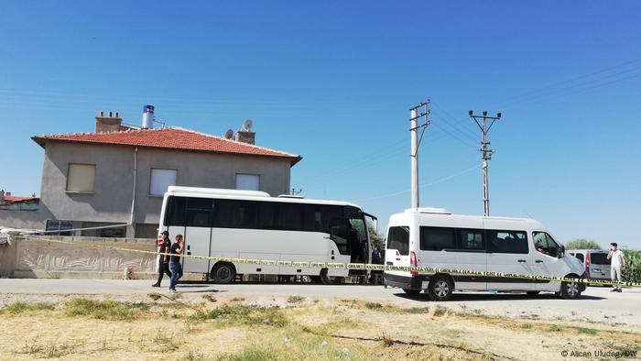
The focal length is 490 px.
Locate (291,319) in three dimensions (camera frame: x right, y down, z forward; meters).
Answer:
(-0.57, 2.76, 9.82)

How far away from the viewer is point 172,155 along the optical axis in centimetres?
2598

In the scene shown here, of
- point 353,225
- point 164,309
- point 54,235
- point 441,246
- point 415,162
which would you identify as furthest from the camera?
point 415,162

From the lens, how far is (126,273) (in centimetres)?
2006

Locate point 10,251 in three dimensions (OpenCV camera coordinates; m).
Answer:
(-12.05, 2.76, 19.20)

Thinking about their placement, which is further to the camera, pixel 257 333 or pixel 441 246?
pixel 441 246

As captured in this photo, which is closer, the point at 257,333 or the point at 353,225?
the point at 257,333

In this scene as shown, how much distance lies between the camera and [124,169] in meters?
25.3

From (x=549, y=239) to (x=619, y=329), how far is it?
18.8 ft

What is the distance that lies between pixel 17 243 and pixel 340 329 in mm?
16267

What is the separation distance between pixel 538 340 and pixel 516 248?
7186 mm

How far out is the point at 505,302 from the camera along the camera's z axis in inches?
547

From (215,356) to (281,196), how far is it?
506 inches

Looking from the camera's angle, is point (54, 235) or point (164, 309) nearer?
point (164, 309)

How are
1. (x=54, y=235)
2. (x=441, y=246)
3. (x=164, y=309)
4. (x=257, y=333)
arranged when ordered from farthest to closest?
(x=54, y=235) → (x=441, y=246) → (x=164, y=309) → (x=257, y=333)

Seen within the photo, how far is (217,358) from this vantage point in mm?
6105

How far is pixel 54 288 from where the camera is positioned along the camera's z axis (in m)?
14.2

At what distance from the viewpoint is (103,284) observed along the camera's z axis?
16.0 metres

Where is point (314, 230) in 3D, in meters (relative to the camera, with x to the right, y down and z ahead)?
(-0.22, 1.88, 18.62)

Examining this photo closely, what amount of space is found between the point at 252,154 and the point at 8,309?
1734 centimetres

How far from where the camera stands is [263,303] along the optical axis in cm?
1245

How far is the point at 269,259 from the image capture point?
58.6ft

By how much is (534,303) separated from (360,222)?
7.19 metres
